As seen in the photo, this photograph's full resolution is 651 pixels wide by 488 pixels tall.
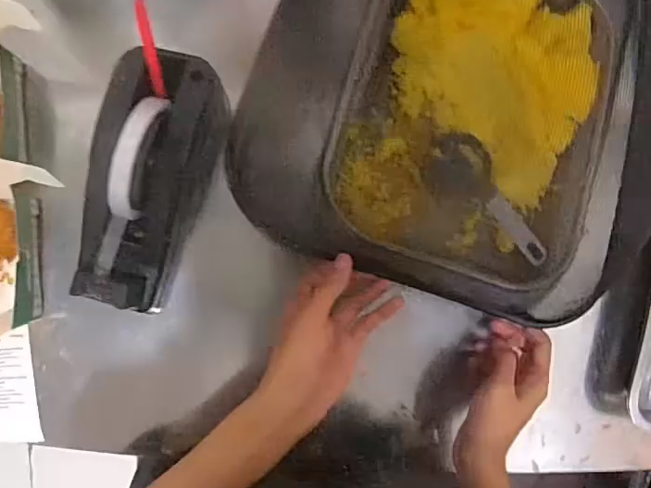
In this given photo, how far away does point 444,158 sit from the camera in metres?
0.486

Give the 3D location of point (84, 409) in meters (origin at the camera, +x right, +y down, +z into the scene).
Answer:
(-0.230, 0.151, 0.489)

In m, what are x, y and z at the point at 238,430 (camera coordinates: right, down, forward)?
(-0.057, 0.119, 0.350)

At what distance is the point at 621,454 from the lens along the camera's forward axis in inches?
19.48

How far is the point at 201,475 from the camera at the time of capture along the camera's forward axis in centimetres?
33.8

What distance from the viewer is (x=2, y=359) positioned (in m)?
0.455

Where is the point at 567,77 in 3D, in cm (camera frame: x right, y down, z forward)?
(20.4, -14.9, 44.0)

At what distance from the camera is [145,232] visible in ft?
1.304

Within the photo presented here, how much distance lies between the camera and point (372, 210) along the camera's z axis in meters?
0.464

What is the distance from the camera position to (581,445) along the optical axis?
0.497 m

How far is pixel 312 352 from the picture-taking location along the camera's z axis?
1.232ft

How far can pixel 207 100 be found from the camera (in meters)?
0.407
